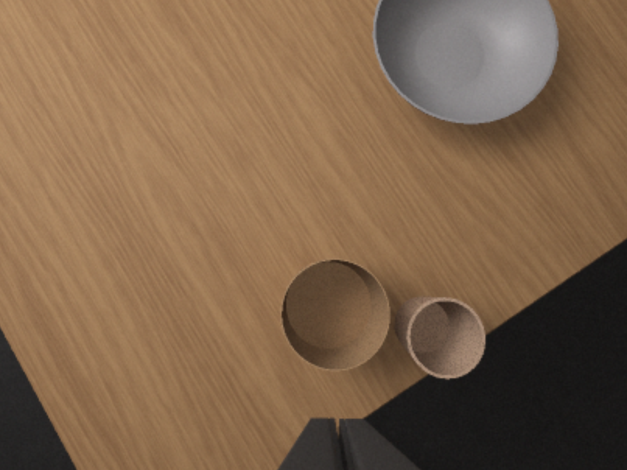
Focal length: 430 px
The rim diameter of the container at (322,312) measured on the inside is 0.094 m.
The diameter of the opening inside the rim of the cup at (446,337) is 0.065 m.
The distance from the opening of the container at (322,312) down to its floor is 0.078 m.
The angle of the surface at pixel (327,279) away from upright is 90°.
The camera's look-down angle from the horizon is 86°.
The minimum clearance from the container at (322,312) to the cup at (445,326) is 0.020 m.
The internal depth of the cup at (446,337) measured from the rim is 0.069 m.
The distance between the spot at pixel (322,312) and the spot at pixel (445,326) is 0.132 m.
